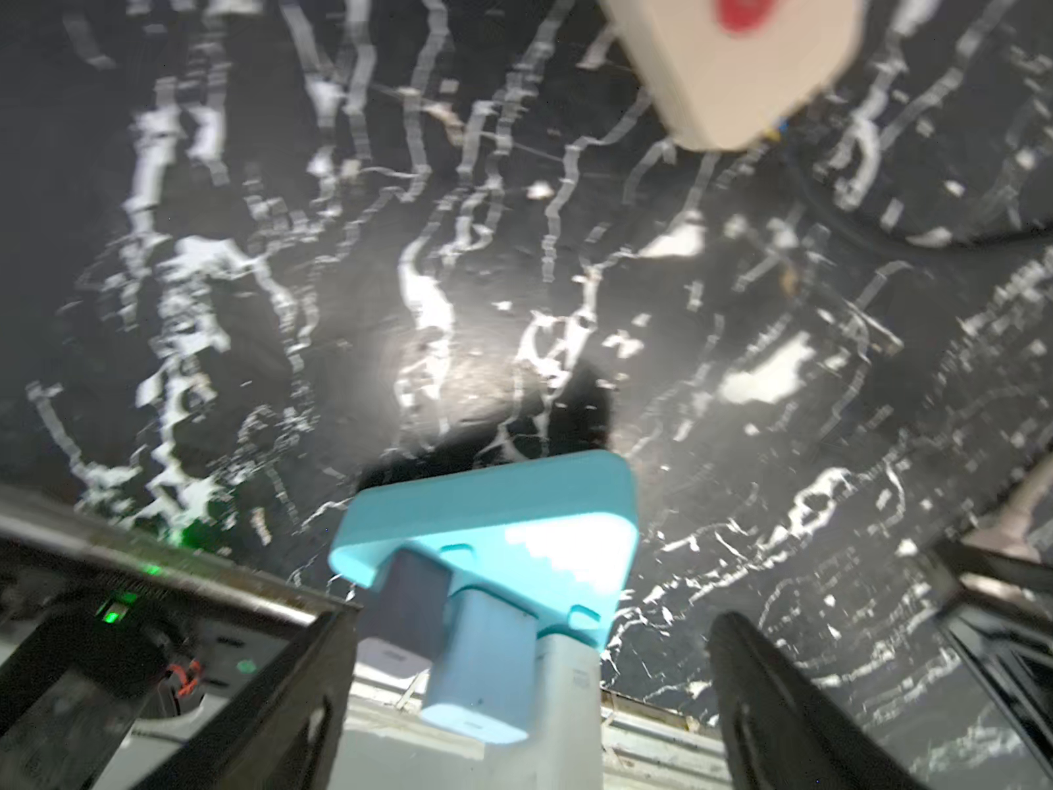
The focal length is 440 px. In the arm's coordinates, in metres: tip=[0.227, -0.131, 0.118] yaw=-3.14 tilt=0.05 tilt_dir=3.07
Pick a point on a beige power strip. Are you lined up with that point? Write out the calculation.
Beige power strip: at (733, 61)
Going straight down, the gripper lands at: (521, 389)
Gap right in the picture ≈ 0.057 m
Gap up in the picture ≈ 0.107 m
Picture right, in the arm's axes = (cos(yaw), sin(yaw)) = (cos(-3.14), sin(-3.14)) = (-1.000, -0.002)
Picture up, in the arm's axes = (-sin(yaw), cos(yaw)) = (0.002, -1.000)
Move = gap right × picture right + gap up × picture up = 0.057 × (-1.000, -0.002) + 0.107 × (0.002, -1.000) = (-0.057, -0.107) m
Target = tip + move = (0.227, -0.131) + (-0.057, -0.107) = (0.170, -0.238) m
Length of the move = √((-0.057)² + (-0.107)²) = 0.121 m
Lined up (within 0.02 m)? 0.121 ≥ 0.02, so no
